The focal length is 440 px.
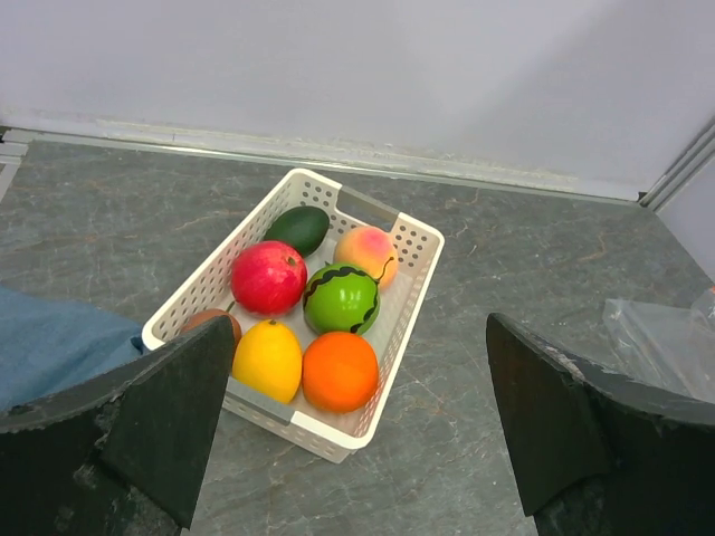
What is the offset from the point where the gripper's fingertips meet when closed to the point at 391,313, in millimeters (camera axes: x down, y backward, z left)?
(37, -390, -36)

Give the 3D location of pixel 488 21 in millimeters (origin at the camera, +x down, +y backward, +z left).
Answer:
(-346, -608, -175)

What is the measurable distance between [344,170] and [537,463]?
64.3cm

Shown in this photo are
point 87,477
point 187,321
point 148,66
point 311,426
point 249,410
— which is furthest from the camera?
point 148,66

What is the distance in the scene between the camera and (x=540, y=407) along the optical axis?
103mm

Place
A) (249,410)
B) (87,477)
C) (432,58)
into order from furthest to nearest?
1. (432,58)
2. (249,410)
3. (87,477)

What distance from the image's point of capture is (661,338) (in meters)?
0.64

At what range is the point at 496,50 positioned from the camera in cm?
64.3

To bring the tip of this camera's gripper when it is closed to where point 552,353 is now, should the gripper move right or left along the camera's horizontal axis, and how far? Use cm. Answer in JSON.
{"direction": "right", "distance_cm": 4.8}

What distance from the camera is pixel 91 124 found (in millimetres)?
619

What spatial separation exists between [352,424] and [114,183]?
17.20 inches

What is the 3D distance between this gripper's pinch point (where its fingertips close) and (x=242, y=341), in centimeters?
27.2

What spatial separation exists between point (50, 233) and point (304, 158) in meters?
0.36

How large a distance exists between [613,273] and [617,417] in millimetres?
750

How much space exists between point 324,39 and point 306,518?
1.872 feet

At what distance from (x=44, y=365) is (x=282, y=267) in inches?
8.58

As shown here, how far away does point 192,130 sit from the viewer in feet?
2.16

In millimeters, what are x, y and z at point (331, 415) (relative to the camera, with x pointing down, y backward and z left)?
(145, -425, 32)

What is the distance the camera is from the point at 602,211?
843mm

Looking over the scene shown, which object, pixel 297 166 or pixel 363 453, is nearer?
pixel 363 453

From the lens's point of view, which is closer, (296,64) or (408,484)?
(408,484)

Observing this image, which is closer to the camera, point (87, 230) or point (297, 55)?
point (87, 230)

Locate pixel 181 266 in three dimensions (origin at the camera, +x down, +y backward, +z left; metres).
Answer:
(-0.001, -0.509, 0.214)

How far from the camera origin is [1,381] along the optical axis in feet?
1.14

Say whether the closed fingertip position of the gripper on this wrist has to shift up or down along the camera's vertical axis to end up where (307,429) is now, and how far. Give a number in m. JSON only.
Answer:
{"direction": "down", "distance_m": 0.108}

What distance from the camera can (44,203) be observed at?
20.38 inches

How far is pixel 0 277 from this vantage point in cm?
44.5
